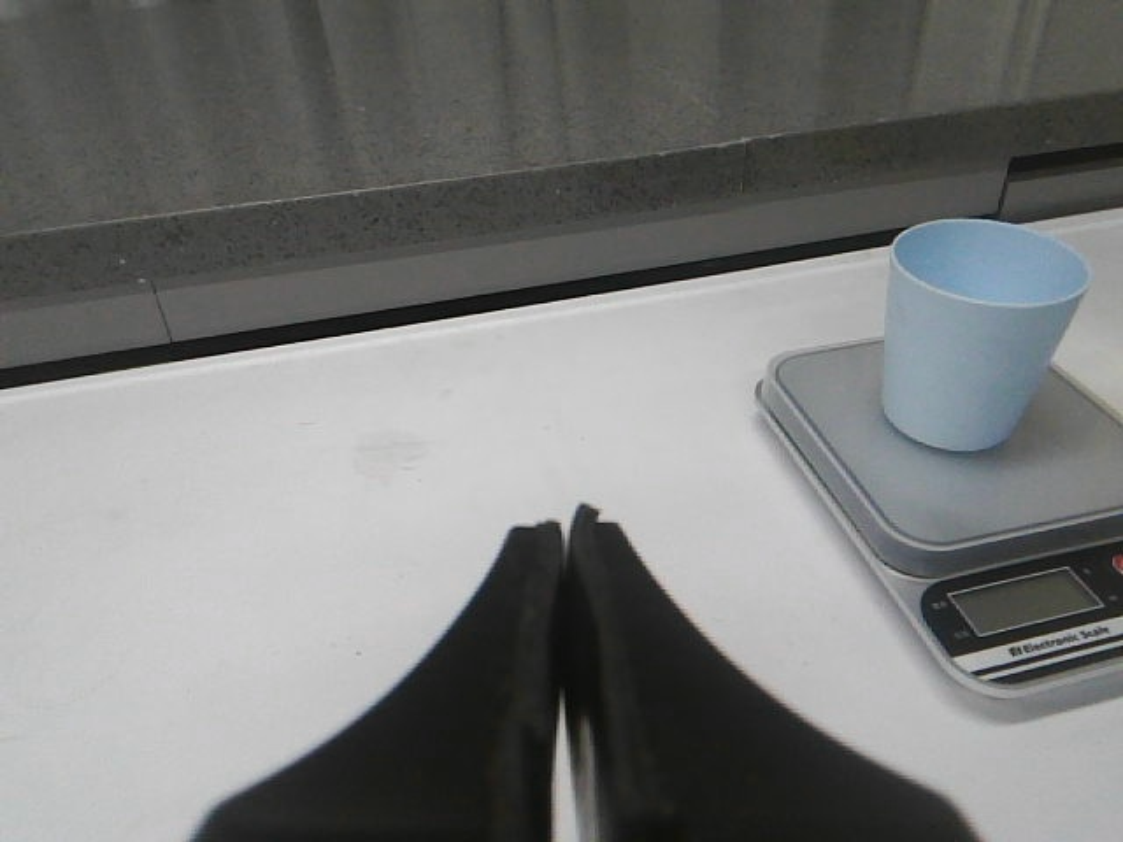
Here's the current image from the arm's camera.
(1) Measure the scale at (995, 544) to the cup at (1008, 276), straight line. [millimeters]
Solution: 120 mm.
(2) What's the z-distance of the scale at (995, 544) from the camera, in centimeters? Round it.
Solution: 35 cm.
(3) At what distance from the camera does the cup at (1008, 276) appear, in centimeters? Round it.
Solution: 38 cm.
